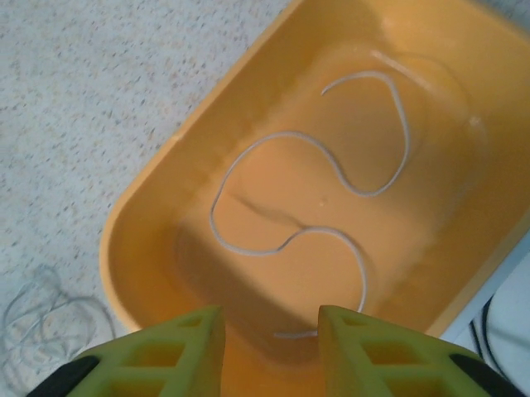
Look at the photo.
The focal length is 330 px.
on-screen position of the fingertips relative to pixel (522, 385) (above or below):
above
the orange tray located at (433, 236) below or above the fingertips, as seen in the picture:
above
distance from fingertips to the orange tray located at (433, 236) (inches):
6.2
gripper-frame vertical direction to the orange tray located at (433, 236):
down
